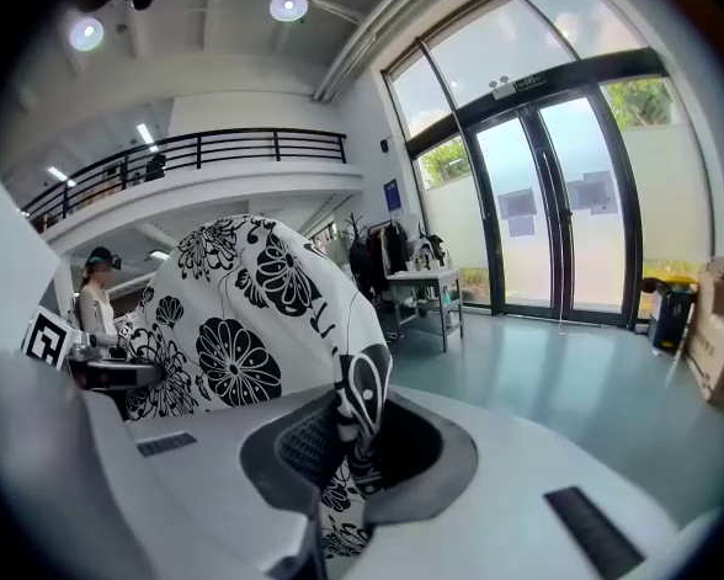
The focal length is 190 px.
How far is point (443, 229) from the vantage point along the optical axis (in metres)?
2.463

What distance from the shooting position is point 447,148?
2.033 meters

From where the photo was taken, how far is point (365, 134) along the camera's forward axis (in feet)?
8.878

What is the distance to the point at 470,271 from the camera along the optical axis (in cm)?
229.2

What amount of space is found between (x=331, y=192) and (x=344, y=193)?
11.38 inches

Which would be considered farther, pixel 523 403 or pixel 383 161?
pixel 383 161

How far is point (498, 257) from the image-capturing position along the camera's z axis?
1949 mm

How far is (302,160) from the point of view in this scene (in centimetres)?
279.8

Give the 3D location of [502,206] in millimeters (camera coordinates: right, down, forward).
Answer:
(1634, -983, 1742)

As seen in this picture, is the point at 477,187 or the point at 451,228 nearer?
the point at 477,187

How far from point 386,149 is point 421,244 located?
64.61 inches

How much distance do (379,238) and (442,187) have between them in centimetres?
116.5

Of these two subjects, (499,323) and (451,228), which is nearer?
(499,323)

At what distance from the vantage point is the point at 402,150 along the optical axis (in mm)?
2402

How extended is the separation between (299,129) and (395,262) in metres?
2.950

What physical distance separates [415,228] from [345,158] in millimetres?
2278

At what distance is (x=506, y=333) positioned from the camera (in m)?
1.650

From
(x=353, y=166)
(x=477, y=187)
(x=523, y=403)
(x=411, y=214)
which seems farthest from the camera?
(x=353, y=166)

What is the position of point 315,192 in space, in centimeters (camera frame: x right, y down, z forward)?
(-77.8, -163.0, 287.3)

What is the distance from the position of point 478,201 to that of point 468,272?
0.944m

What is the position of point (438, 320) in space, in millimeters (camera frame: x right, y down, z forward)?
(892, 358, 2041)

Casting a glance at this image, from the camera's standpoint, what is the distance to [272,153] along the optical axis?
250.8 centimetres

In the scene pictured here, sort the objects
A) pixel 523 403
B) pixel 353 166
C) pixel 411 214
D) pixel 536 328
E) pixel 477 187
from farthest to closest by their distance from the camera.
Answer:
1. pixel 353 166
2. pixel 411 214
3. pixel 477 187
4. pixel 536 328
5. pixel 523 403
